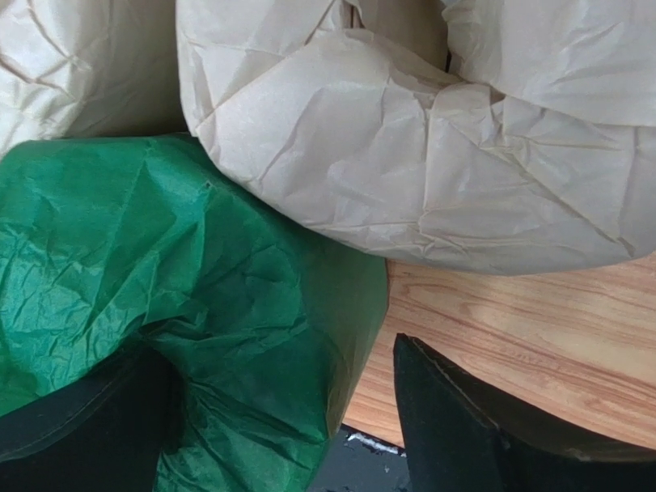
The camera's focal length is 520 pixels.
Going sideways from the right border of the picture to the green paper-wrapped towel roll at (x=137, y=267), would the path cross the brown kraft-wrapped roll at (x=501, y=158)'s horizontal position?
Yes

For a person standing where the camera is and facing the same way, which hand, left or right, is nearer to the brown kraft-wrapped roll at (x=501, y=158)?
Right

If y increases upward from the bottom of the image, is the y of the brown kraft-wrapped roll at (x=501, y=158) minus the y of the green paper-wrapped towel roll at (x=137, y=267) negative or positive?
Positive

